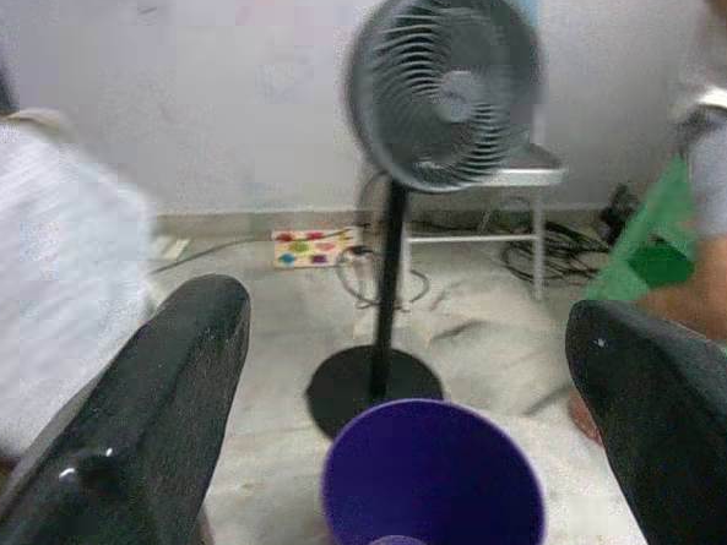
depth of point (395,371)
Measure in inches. 42.7 in.
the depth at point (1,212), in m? 0.240 m.
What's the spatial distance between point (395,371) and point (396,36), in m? 0.711 m.
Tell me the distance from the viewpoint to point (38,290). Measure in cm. 23.8 cm.
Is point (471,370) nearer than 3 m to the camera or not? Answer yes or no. Yes.
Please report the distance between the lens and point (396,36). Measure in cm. 56.1 cm.
